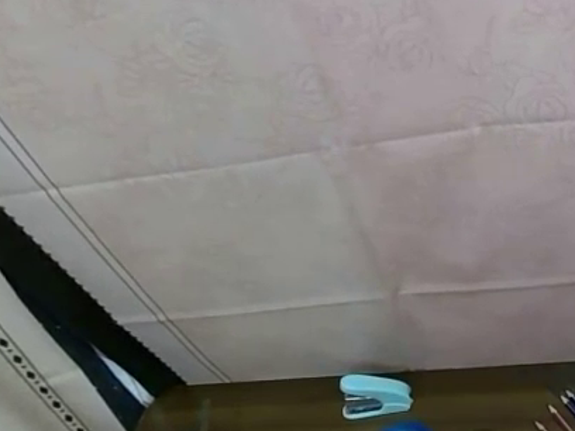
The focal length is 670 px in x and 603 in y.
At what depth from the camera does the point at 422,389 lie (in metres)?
0.746

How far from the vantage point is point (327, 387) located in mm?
805

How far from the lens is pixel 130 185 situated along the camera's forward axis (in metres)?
0.638

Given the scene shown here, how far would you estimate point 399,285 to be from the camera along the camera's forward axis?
0.669 metres

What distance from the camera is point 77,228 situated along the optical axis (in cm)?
68.4

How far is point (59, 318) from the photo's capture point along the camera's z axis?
772mm

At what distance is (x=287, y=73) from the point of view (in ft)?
1.766

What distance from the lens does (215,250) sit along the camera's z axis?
0.676 metres
